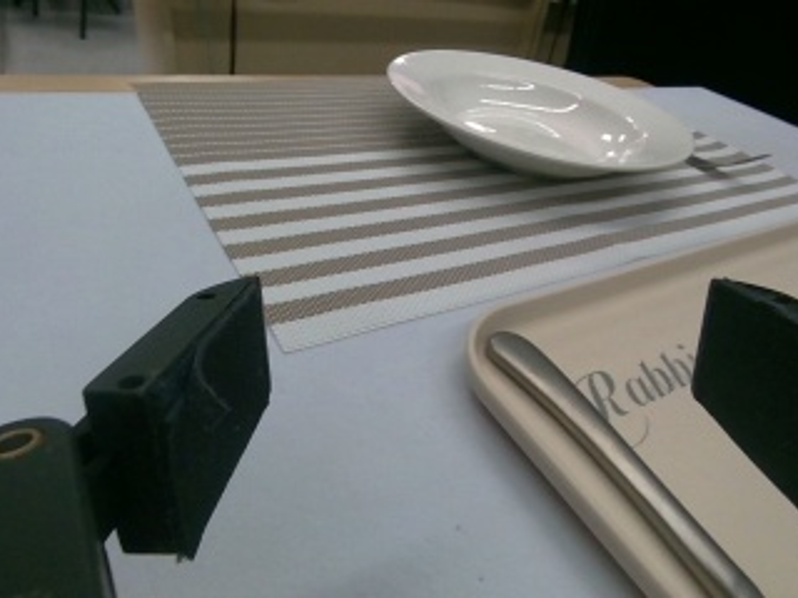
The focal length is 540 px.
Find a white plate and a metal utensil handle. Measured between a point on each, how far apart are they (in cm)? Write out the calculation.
White plate: at (537, 118), depth ≈ 42.8 cm
Metal utensil handle: at (524, 362), depth ≈ 19.4 cm
Gap across the image ≈ 17.4 cm
Depth gap = 42.8 − 19.4 = 23.4 cm
Total distance = √(gap across the image² + depth gap²) = √(17.4² + 23.4²) = 29.2 cm
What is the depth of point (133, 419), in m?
0.063
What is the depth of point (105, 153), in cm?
28.2
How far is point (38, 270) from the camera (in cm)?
20.3
